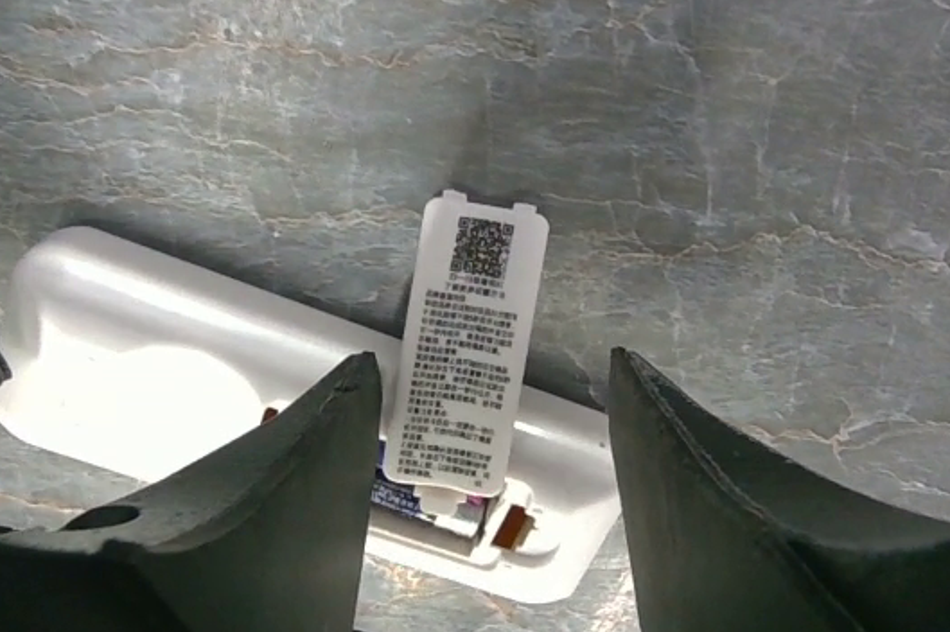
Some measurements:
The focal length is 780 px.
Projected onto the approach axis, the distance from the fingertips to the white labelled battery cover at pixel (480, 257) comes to 15 mm.
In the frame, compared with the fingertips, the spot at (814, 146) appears higher.
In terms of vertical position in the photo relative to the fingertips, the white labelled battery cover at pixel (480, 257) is further up.
